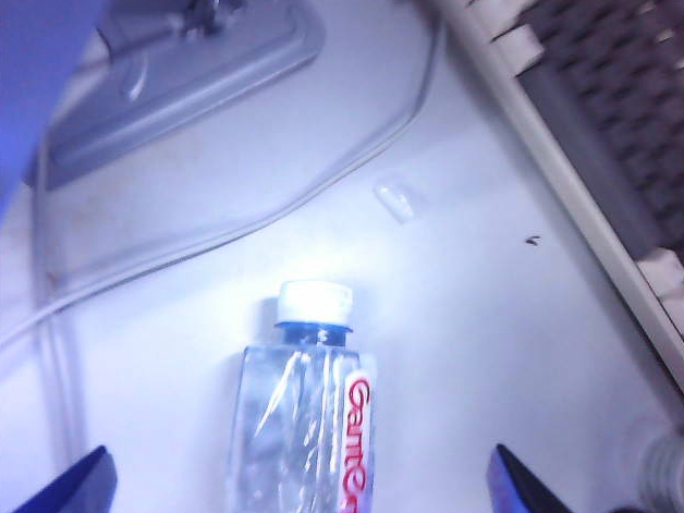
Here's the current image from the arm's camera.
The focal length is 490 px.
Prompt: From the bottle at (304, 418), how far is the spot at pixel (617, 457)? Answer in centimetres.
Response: around 19.5 centimeters

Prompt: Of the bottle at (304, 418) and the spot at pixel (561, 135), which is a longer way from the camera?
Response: the spot at pixel (561, 135)

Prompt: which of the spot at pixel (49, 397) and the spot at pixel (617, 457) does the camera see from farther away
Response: the spot at pixel (617, 457)

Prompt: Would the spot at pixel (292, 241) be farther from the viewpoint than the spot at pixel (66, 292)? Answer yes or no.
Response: yes

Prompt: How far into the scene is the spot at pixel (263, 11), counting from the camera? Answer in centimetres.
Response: around 24.7 centimeters

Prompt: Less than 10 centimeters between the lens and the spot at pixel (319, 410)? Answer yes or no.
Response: no

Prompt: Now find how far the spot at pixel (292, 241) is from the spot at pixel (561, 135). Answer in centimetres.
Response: around 15.7 centimeters

